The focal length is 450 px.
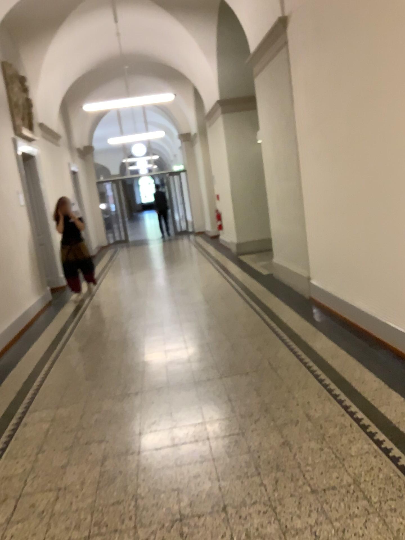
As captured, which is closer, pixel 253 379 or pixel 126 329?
pixel 253 379

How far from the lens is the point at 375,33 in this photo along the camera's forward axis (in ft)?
10.0

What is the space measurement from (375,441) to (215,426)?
2.96 feet

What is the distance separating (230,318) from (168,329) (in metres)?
0.66

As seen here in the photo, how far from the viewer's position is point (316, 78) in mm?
4129

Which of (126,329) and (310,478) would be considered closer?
(310,478)

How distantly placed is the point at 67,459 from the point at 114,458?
0.91 ft

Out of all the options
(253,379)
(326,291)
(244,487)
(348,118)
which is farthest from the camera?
(326,291)

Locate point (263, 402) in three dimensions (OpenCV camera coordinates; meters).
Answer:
(0.39, 0.87, 2.94)

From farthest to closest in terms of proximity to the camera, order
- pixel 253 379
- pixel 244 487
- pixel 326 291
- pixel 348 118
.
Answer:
pixel 326 291
pixel 348 118
pixel 253 379
pixel 244 487

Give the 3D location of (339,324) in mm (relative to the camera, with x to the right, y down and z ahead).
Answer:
(1269, 525, 4234)

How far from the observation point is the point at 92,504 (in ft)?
7.13

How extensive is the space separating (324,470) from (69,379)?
2.33 metres

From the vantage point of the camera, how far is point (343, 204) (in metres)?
3.96

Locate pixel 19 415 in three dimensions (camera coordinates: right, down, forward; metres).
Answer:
(-1.31, 1.05, 3.24)

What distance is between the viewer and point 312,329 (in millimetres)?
4195

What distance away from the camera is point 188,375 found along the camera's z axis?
3529 mm

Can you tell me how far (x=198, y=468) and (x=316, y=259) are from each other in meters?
2.99

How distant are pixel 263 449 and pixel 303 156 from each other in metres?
3.26

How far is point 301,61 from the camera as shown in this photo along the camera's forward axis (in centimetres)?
445

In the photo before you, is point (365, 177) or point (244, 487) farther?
point (365, 177)

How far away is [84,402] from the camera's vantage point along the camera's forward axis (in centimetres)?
331

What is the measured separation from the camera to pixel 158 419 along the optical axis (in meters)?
2.89
